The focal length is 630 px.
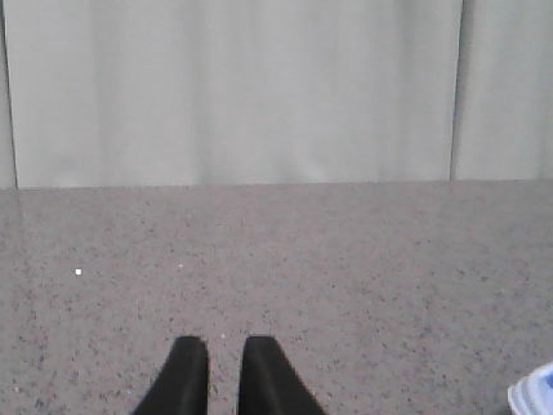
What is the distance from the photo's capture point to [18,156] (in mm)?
592

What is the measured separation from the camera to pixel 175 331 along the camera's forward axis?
1.239 feet

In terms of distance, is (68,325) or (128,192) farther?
(128,192)

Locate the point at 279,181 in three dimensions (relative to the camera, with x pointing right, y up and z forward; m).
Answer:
(0.002, 0.027, 0.650)

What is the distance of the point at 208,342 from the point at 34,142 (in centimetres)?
32.3

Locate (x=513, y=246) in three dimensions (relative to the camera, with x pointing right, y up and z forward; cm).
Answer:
(18.3, -3.0, 51.2)

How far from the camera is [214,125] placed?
2.066ft

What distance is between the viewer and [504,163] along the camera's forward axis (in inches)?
26.62

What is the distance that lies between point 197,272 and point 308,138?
0.233 m

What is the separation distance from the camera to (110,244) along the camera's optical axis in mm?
494

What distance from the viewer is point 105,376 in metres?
0.333

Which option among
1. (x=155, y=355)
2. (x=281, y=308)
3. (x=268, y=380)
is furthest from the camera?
(x=281, y=308)

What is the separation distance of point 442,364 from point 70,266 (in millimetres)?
264

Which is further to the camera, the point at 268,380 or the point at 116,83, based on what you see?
the point at 116,83

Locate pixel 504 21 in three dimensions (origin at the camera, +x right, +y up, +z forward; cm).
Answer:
(21.1, 17.4, 61.4)

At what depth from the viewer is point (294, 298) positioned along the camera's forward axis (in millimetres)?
422

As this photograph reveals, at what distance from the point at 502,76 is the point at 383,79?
0.374ft

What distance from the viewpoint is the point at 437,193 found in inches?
24.53

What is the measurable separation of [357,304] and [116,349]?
156 millimetres

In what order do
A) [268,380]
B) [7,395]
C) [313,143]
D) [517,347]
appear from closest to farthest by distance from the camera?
[268,380] < [7,395] < [517,347] < [313,143]

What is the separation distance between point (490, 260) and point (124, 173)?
342 mm

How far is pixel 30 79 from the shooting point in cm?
56.4

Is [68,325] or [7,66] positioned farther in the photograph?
[7,66]
